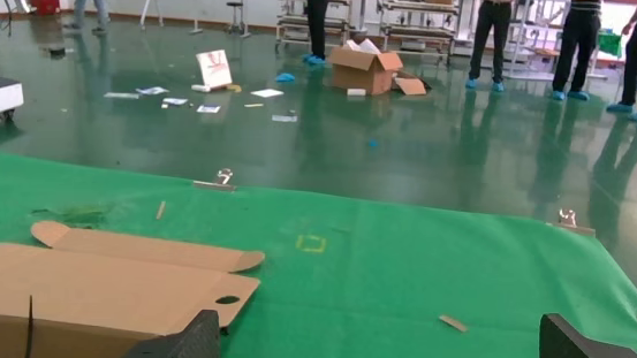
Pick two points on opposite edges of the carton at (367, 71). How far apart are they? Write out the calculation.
Actual span ≈ 56.1 cm
Edge pixels: (333, 68), (392, 74)
Apparent span = sqrt((392 - 333)^2 + (74 - 68)^2) = 59 px
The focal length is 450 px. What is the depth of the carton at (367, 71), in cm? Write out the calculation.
Depth = focal length * actual span / apparent span = 450 * 56.1 / 59 = 427.9 cm
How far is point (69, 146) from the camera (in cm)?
259.4
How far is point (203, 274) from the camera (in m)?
0.535
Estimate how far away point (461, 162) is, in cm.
279.7
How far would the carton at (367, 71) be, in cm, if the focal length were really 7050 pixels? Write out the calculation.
Depth = focal length * actual span / apparent span = 7050 * 56.1 / 59 = 6703.5 cm
